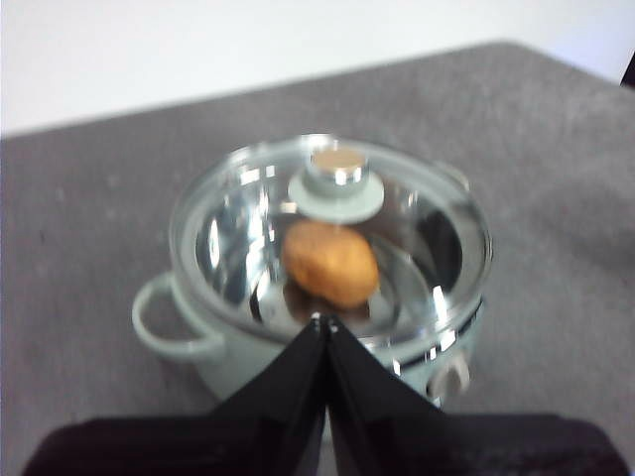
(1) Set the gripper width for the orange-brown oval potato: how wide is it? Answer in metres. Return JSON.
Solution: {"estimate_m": 0.090}
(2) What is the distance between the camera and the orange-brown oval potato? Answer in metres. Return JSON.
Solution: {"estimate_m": 0.372}
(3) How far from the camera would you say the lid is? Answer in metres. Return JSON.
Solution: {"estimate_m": 0.400}
